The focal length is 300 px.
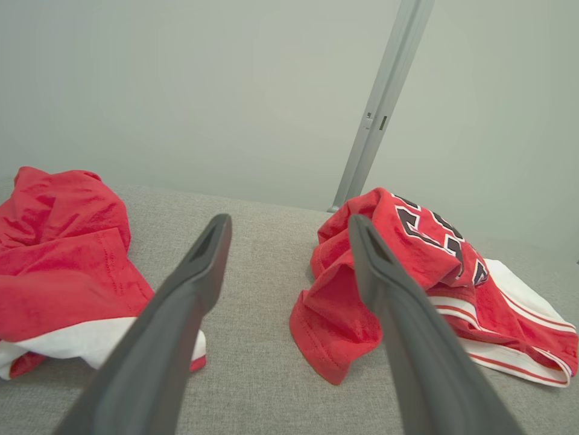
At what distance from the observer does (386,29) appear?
0.616 m

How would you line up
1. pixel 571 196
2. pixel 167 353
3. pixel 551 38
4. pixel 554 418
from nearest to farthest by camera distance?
1. pixel 167 353
2. pixel 554 418
3. pixel 551 38
4. pixel 571 196

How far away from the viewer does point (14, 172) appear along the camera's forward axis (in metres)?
0.649

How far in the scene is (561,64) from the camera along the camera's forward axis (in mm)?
715

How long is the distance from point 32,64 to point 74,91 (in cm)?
8.9

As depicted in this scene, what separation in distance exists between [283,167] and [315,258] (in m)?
0.474

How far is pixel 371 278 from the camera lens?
0.083 m

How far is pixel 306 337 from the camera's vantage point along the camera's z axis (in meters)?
0.241

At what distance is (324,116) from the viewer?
0.694m

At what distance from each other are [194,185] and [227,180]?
0.083 m

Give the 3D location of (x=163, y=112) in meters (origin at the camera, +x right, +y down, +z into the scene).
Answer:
(-0.280, -0.234, 0.636)

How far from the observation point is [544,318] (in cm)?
33.7

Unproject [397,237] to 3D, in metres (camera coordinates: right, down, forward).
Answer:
(0.078, 0.014, 0.216)

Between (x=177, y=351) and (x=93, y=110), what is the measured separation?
2.389 feet

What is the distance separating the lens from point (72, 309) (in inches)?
6.58

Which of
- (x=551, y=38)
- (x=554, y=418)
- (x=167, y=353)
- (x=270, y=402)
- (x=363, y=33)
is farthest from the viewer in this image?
(x=551, y=38)

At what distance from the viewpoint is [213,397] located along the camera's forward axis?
196mm

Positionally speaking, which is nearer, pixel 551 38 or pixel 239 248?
pixel 239 248

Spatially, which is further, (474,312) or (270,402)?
(474,312)

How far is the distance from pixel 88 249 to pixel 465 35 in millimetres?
828

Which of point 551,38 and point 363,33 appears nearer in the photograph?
point 363,33

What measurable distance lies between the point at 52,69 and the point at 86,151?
17.8 cm

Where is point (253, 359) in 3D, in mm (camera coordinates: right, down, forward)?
(-27, 107, 226)
